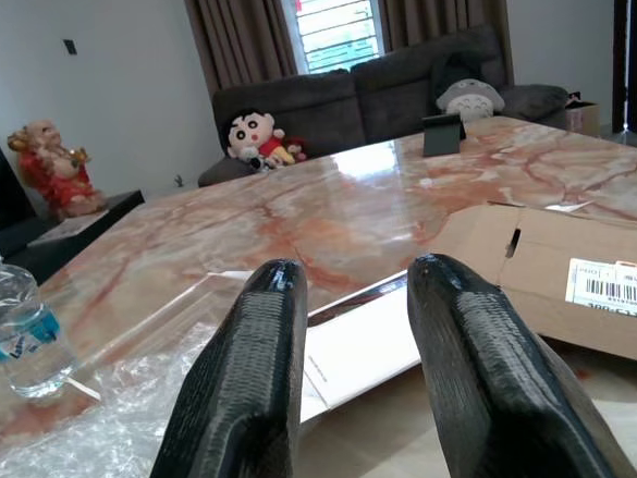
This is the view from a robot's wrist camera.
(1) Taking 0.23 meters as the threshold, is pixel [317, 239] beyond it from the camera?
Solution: yes
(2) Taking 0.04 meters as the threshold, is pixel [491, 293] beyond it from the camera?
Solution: yes
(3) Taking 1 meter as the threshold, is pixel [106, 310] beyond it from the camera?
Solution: no
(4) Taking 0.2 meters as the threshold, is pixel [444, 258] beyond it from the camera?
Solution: no
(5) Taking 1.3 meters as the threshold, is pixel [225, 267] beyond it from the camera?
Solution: no
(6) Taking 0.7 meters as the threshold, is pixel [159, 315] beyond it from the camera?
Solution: no
